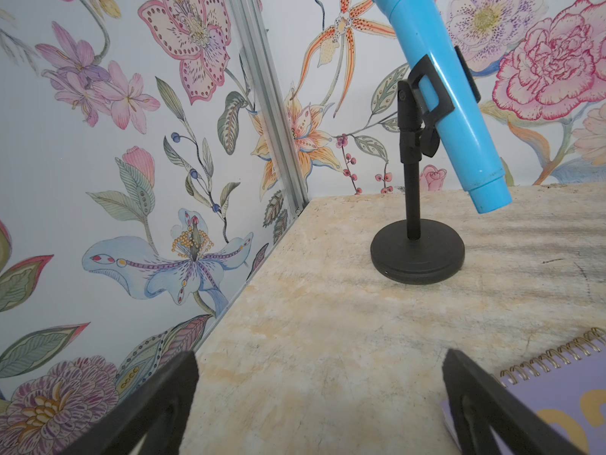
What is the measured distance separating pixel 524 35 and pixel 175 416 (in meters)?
0.502

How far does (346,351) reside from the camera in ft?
0.777

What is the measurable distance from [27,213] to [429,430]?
13.92 inches

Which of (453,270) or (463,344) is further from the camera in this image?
(453,270)

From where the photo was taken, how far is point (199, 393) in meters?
0.248

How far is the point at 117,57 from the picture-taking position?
284 millimetres

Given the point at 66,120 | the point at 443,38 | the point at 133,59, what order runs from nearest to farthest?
the point at 443,38
the point at 66,120
the point at 133,59

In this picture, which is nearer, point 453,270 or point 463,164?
point 463,164

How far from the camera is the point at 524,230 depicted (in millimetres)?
298

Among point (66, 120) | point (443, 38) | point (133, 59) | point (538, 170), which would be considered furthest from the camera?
point (538, 170)

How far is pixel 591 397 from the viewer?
0.487 feet

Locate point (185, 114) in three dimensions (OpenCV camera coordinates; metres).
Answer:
(-0.155, -0.142, 0.351)

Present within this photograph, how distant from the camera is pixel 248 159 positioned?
1.494 ft

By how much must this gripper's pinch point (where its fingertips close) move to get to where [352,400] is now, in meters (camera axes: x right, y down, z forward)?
(0.033, 0.080, 0.106)

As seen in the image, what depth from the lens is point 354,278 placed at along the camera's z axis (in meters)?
0.312

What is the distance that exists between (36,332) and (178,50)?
0.324 meters

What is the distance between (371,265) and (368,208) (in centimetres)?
14.6

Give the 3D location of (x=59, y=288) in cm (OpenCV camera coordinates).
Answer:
(-21.5, 5.1, 24.4)

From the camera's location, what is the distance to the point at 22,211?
9.06 inches

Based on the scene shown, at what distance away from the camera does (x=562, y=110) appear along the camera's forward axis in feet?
1.085

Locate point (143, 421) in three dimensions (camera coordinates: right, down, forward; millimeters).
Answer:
(-43, 49, 74)

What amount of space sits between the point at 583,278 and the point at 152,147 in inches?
18.73

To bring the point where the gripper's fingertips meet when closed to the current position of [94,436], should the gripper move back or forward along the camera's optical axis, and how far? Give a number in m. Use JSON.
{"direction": "back", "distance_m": 0.030}

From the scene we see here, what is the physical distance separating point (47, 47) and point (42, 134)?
0.237 ft

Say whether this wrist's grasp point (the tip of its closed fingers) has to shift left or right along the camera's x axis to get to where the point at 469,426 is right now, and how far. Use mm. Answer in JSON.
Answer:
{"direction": "right", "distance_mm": 47}

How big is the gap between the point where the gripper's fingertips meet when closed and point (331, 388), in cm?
14.2

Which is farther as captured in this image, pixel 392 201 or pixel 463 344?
pixel 392 201
